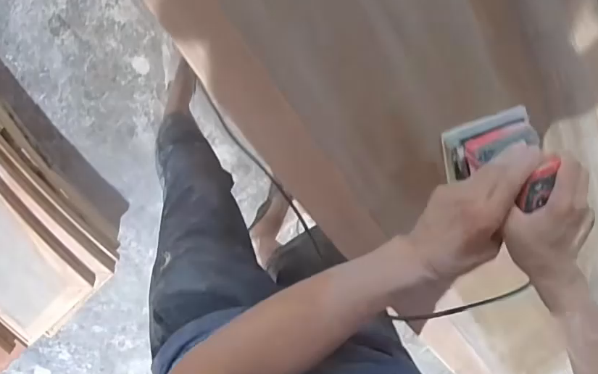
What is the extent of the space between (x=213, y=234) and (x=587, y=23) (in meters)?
0.56

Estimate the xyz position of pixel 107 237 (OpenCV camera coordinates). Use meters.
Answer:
(-0.515, 0.133, 1.106)

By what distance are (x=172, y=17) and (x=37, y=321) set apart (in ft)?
3.50

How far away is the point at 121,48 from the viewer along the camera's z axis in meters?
1.02

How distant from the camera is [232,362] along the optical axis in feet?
1.05

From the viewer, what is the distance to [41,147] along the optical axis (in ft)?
3.40

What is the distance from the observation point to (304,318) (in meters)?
0.36

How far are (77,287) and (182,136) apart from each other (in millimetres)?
597

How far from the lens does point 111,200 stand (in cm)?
116.4

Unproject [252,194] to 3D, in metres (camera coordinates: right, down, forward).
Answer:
(-0.131, 0.020, 1.244)

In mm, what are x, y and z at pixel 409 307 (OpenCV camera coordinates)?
(152, 174, 607)

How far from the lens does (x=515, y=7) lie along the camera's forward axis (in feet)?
1.44

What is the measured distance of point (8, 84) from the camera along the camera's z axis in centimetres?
97.8

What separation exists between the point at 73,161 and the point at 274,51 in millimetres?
901

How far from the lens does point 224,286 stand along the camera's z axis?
532mm

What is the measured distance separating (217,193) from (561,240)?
1.552 feet

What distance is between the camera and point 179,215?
1.982 ft
